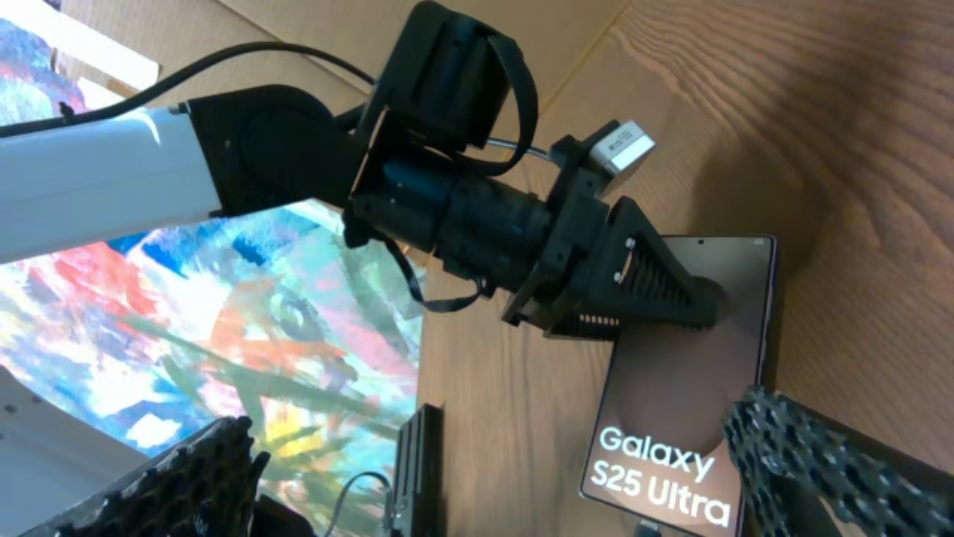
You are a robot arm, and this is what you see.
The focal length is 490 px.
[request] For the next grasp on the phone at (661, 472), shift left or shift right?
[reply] right
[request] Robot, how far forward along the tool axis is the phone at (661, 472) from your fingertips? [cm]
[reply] 10.2 cm
